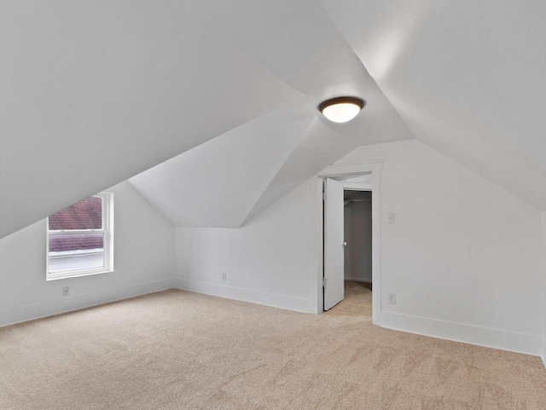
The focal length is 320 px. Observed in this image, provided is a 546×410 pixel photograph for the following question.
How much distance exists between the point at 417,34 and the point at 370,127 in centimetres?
218

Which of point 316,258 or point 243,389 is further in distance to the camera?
point 316,258

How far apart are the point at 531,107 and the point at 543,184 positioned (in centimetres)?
128

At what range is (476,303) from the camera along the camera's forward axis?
329cm

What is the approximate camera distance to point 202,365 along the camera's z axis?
2779 millimetres

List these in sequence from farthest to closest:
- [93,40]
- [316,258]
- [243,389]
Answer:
[316,258] > [243,389] > [93,40]

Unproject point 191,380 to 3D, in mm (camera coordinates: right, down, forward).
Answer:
(-645, 1390, 2520)

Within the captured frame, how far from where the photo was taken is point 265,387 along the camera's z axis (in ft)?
7.93

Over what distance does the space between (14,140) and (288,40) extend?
5.18 feet

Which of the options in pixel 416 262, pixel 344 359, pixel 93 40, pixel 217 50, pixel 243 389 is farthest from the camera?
pixel 416 262

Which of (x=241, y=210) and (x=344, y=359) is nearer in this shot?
(x=344, y=359)

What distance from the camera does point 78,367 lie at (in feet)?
8.98

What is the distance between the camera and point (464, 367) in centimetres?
273

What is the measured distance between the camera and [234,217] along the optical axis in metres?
4.86

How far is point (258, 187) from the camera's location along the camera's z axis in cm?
416

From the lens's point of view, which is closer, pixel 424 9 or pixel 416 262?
pixel 424 9

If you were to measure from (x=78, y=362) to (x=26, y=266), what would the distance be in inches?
75.8

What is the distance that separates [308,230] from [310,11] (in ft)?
10.5

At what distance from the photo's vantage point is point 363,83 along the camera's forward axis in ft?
7.68

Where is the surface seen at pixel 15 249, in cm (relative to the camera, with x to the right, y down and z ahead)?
(-318, 55, 394)

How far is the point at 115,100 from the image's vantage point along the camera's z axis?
180 cm

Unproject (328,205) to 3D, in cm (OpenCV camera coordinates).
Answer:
(80, 0, 457)

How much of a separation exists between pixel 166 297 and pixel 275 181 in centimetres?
275
